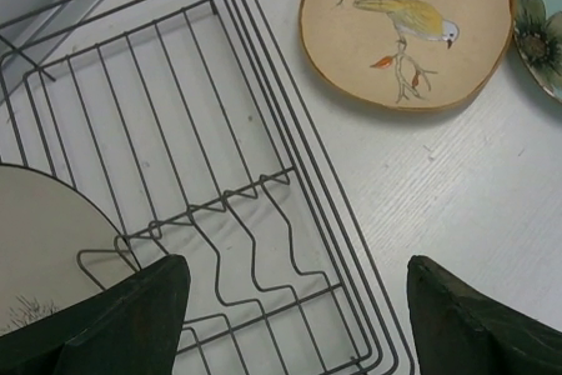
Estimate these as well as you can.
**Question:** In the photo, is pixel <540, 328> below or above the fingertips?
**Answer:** Below

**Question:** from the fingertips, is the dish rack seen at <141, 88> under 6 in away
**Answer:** No

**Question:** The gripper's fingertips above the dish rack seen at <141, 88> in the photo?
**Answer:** No

